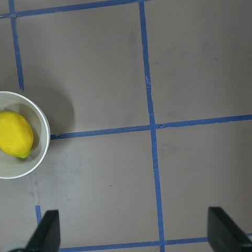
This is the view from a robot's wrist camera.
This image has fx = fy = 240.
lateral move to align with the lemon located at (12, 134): left: 19 cm
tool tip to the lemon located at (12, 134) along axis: 27 cm
